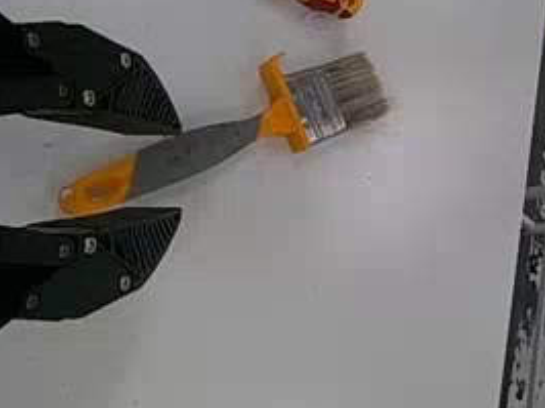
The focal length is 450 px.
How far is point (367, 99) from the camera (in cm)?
32.4
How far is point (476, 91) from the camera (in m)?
0.438
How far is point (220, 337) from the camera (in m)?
0.250
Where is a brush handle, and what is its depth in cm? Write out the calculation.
Position in the image: (179, 156)
Opposite edges: (63, 207), (259, 123)
Size in pixels = sqrt((259 - 63)^2 + (207 - 123)^2) = 213 px
Real size: about 11.3 cm
Depth = focal length * real size / size in pixels = 450 * 11.3 / 213 = 23.9 cm
